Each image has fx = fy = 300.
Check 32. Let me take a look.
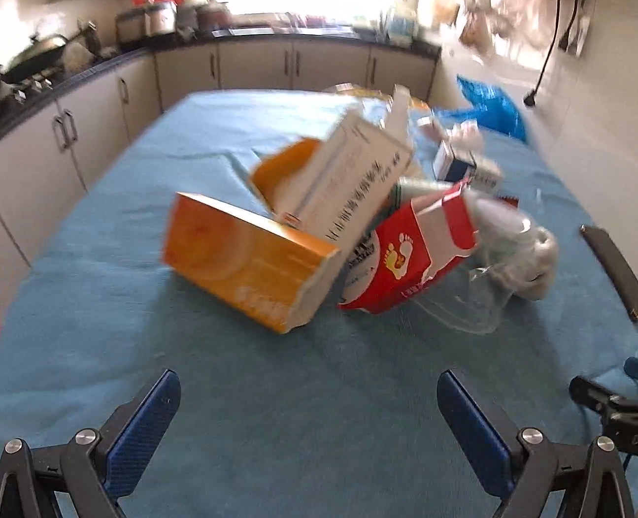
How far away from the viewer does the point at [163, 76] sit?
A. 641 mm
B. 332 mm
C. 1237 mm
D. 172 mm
C
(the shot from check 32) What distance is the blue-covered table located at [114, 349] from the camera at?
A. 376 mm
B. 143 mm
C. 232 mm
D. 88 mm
B
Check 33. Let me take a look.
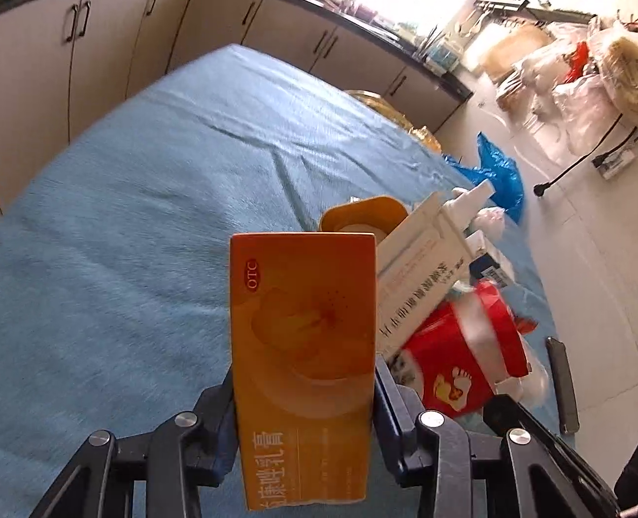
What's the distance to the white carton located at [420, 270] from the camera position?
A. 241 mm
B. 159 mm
B
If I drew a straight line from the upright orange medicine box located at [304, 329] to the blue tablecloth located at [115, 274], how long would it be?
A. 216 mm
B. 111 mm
B
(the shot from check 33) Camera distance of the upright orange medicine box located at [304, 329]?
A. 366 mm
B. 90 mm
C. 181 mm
B
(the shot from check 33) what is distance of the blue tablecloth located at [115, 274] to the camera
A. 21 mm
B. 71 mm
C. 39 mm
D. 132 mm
D
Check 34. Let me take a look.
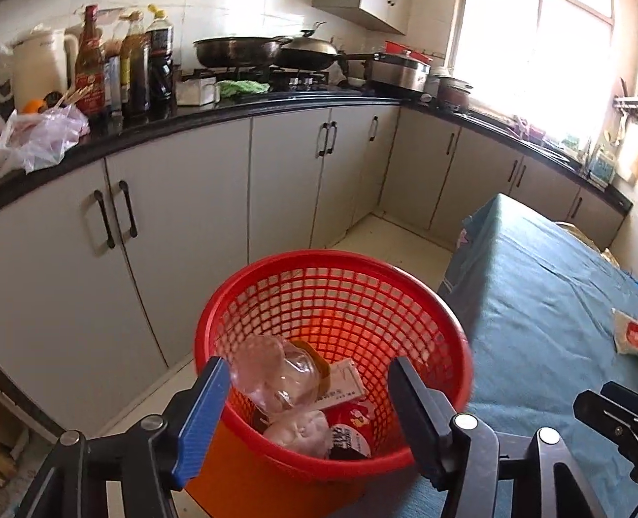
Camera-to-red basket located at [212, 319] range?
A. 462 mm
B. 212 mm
B
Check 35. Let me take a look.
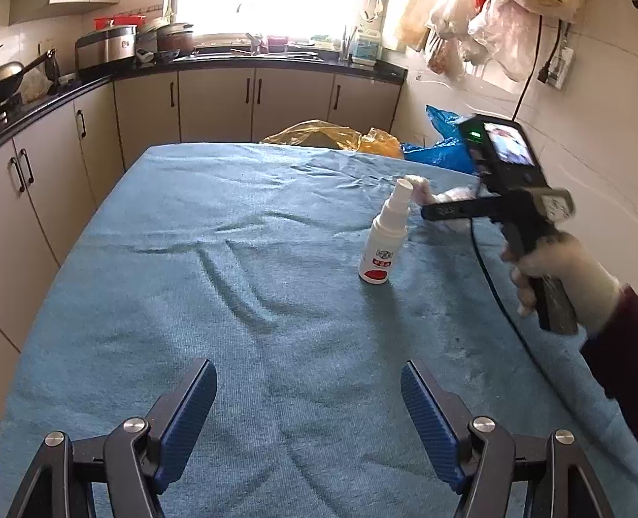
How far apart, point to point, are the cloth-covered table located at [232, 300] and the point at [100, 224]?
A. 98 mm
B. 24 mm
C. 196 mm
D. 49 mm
C
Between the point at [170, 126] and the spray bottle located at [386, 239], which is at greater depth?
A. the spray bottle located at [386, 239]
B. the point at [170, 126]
B
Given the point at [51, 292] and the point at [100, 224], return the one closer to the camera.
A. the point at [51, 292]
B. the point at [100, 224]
A
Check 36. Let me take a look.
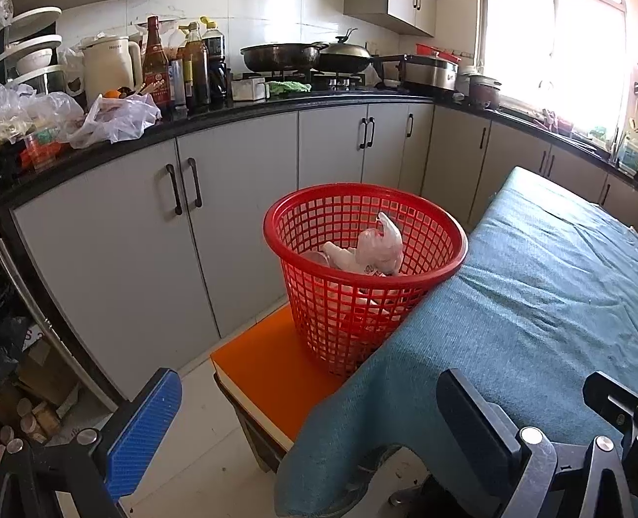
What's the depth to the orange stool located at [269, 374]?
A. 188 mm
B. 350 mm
B
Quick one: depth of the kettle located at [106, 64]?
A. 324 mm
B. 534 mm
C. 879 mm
B
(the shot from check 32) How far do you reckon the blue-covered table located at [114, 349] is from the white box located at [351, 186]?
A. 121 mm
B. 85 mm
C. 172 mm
C
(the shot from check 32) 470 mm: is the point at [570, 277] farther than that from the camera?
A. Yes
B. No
B
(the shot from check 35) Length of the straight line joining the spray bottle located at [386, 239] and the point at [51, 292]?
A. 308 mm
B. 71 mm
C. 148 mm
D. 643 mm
A
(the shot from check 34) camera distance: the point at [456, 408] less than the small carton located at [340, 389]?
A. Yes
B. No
A
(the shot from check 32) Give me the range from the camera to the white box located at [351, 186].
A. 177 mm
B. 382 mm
A
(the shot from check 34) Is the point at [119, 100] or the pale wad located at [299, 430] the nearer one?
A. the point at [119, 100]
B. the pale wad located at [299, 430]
B
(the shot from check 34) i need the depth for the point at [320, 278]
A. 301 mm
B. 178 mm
A
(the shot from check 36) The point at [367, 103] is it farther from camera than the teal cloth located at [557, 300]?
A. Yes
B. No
A
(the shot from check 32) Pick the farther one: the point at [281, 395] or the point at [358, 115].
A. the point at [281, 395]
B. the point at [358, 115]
B
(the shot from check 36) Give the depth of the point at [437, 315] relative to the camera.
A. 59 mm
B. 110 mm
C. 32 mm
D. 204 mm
D
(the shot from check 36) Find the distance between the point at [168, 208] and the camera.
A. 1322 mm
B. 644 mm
B
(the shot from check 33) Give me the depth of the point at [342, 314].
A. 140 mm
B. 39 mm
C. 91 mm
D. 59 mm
C
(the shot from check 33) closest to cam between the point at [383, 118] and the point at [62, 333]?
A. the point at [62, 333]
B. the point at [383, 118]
A
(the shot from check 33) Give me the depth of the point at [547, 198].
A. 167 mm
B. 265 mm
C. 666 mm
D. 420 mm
C
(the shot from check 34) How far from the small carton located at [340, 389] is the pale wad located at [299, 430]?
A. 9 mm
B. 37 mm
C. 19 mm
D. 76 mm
D
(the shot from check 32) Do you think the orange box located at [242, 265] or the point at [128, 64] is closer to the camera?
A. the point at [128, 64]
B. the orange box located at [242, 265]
B
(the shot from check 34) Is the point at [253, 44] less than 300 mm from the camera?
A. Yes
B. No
B
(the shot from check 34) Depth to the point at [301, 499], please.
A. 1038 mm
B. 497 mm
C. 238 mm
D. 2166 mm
C
